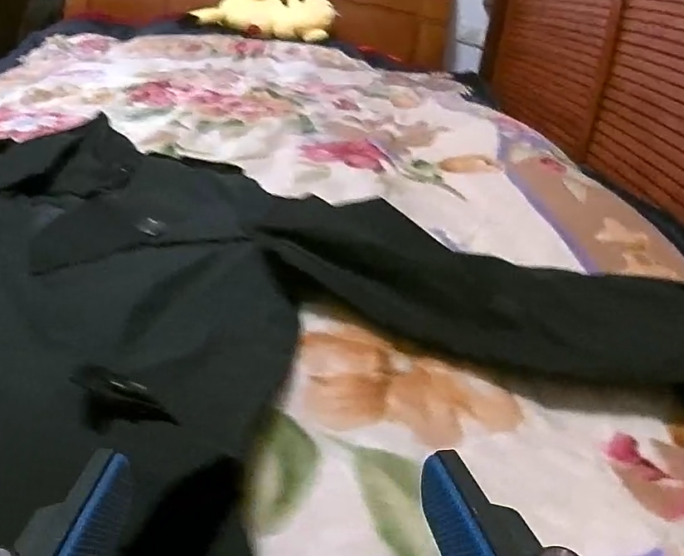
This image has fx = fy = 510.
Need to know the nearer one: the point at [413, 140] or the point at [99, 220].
the point at [99, 220]
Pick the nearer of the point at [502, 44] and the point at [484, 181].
the point at [484, 181]
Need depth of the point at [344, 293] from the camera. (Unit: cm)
31.7 cm
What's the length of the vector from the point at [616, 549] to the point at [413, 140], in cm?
70.6 cm
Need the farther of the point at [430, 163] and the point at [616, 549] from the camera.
the point at [430, 163]
